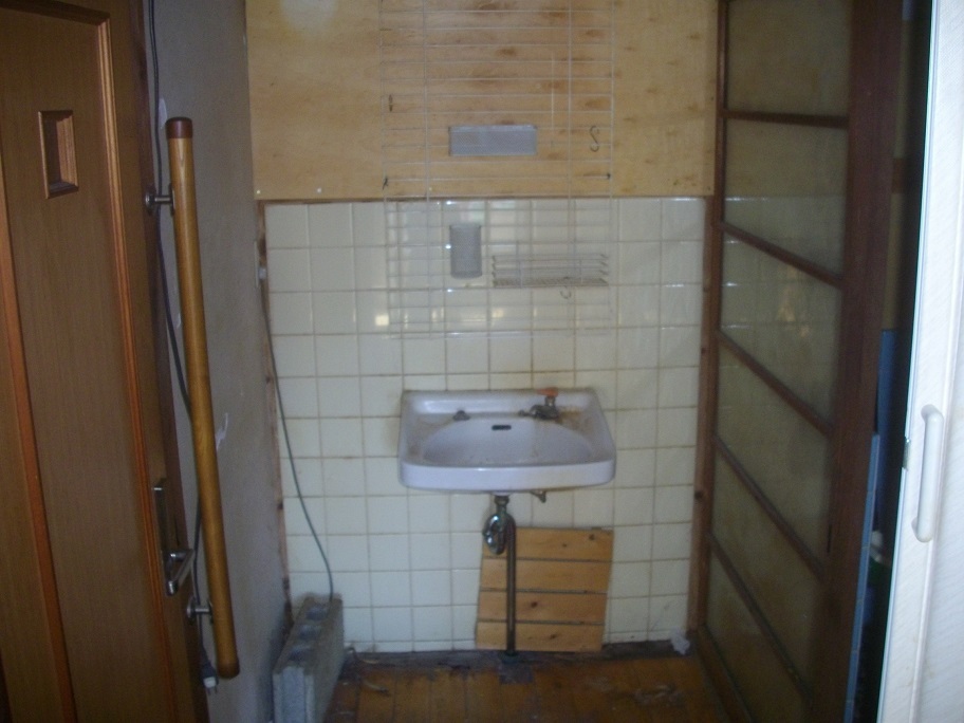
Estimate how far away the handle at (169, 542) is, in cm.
157.0
